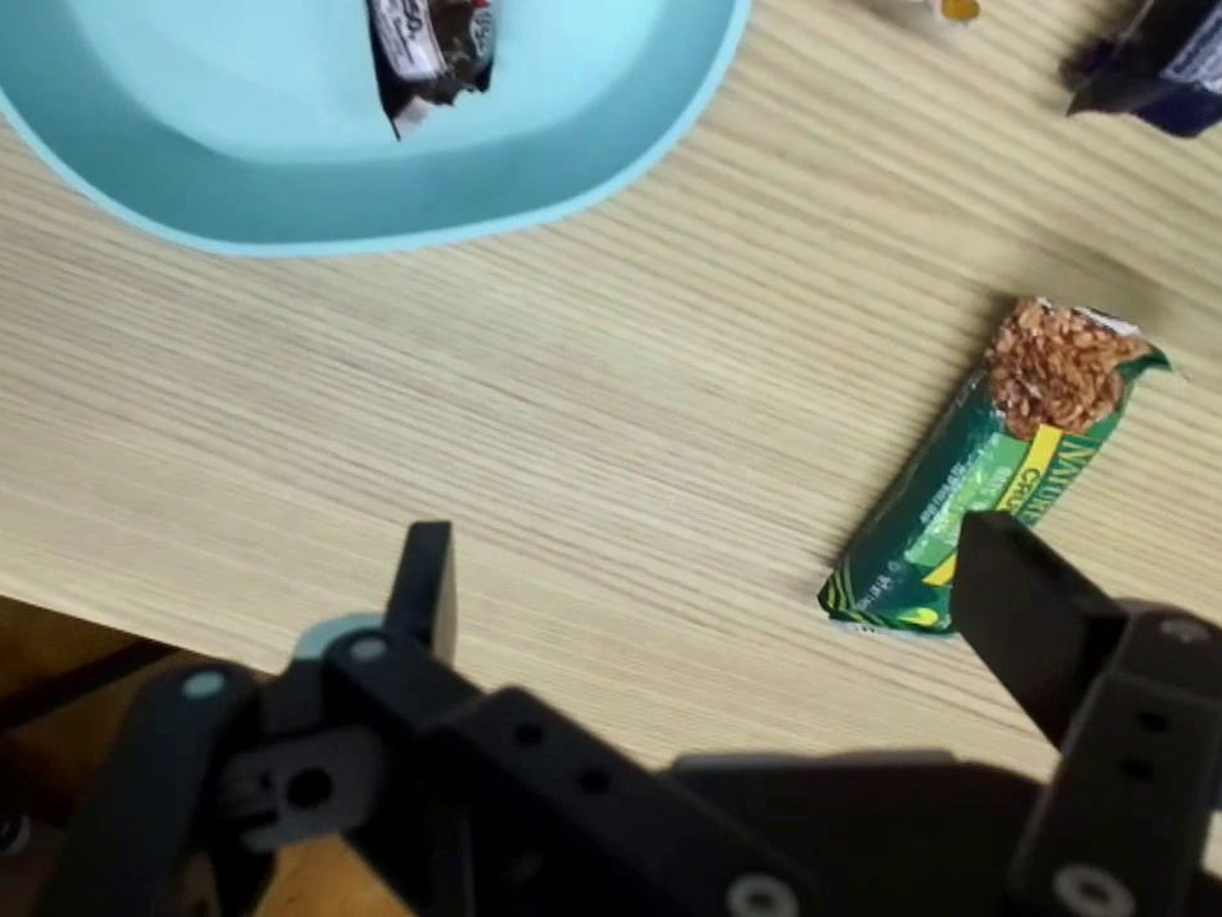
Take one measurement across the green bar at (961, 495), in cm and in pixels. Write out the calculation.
Actual size ≈ 12.4 cm
Endpoints: (857, 623), (1109, 315)
Apparent size = √((1109 - 857)² + (623 - 315)²) = 398 px
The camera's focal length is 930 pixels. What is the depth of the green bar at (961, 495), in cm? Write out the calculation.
Distance from the camera = focal length × actual size / apparent size = 930 × 12.4 / 398 = 29.0 cm
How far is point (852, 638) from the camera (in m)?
0.354
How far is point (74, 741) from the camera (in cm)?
149.8
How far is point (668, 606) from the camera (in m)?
0.348
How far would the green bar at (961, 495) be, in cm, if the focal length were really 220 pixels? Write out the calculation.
Distance from the camera = focal length × actual size / apparent size = 220 × 12.4 / 398 = 6.9 cm
